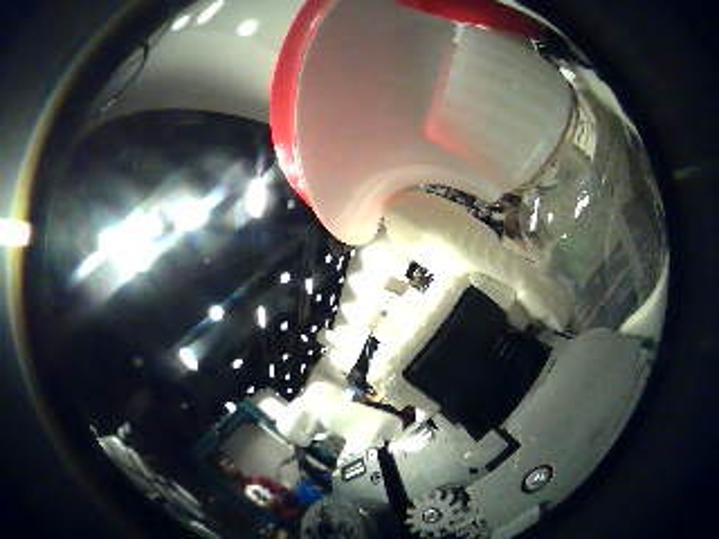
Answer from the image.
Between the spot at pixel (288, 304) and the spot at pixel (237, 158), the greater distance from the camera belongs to the spot at pixel (288, 304).
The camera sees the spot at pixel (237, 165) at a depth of 2.08 metres.
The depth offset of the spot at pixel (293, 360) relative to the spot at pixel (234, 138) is 3.55 metres.
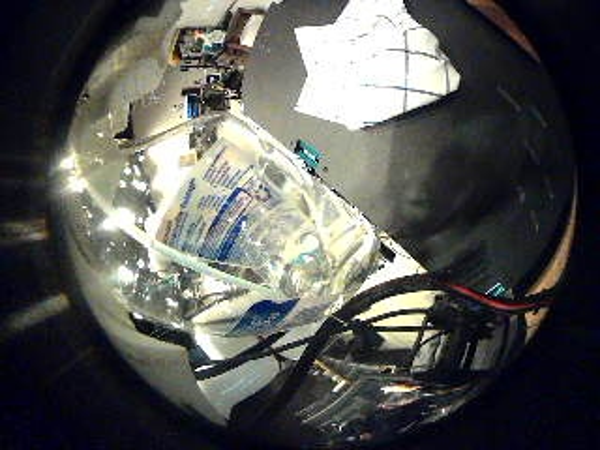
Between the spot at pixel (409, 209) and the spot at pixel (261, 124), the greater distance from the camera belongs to the spot at pixel (261, 124).
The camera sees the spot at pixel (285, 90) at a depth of 0.35 metres.
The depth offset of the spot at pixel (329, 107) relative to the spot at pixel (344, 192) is -0.06 metres.
